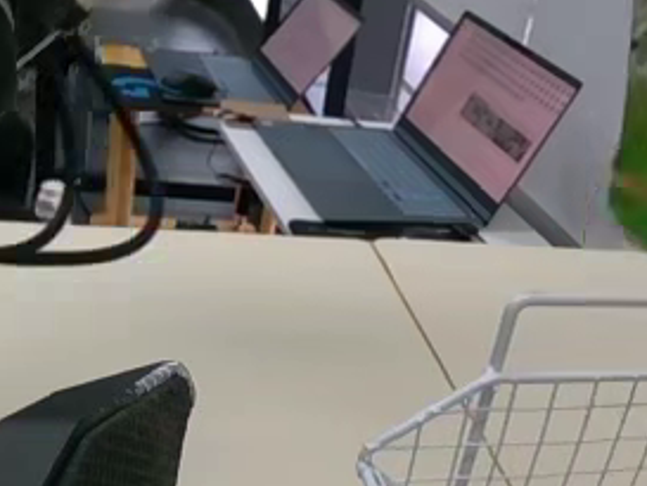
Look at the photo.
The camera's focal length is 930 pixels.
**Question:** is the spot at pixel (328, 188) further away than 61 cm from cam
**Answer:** yes

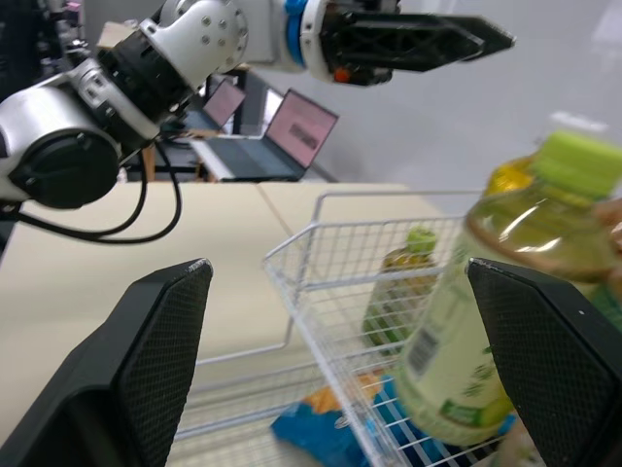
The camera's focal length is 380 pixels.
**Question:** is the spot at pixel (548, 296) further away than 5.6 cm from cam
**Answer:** yes

